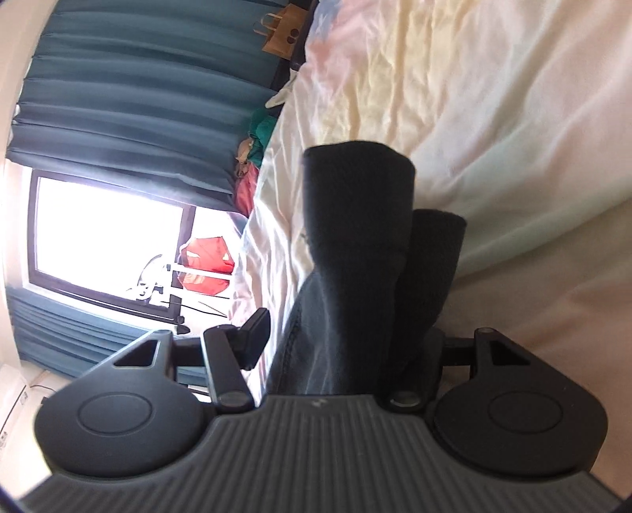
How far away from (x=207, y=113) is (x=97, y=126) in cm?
68.3

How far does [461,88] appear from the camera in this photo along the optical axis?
173 mm

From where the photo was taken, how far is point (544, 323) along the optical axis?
0.096m

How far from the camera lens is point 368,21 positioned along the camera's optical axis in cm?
33.2

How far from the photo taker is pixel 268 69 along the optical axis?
1.377 metres

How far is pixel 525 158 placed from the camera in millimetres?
120

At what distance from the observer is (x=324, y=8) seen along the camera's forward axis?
0.533 meters

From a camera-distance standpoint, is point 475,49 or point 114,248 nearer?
point 475,49

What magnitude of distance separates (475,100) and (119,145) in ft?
5.733

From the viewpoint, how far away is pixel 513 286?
0.117 m

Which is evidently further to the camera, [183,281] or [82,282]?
[82,282]

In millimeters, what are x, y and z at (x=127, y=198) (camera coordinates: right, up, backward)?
(-1301, 317, -1633)

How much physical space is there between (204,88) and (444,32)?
1.533 meters

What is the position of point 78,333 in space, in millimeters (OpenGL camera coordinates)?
(-1882, -675, -1604)

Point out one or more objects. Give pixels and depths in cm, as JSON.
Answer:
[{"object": "pale duvet", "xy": [494, 98], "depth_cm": 14.1}]

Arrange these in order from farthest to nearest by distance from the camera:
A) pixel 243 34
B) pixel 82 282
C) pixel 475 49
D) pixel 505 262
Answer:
pixel 82 282
pixel 243 34
pixel 475 49
pixel 505 262

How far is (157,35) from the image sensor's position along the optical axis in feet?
3.641

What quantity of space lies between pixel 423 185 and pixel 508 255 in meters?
0.101
